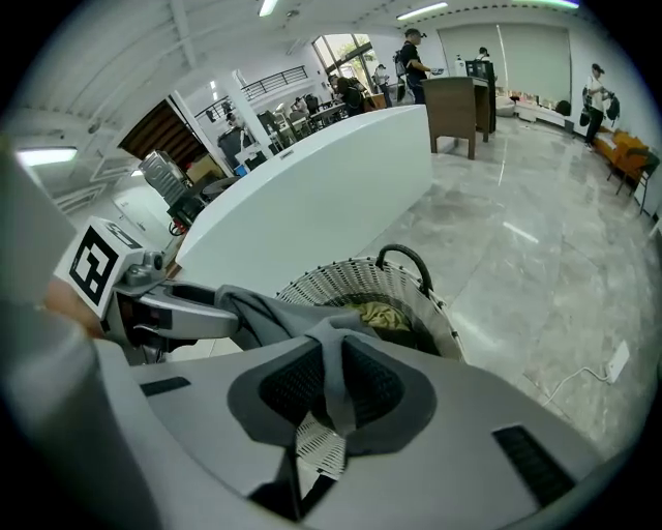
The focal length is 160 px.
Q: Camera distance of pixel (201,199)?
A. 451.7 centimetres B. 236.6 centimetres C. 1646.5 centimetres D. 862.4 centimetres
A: B
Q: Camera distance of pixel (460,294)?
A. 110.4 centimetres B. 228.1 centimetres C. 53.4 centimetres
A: C
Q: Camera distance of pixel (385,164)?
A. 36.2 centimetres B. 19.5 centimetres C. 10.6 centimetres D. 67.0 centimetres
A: D
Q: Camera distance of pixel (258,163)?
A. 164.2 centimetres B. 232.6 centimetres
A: B
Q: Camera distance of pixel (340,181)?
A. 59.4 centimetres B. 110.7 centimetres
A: A
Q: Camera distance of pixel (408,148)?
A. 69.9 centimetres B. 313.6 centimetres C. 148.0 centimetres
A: A
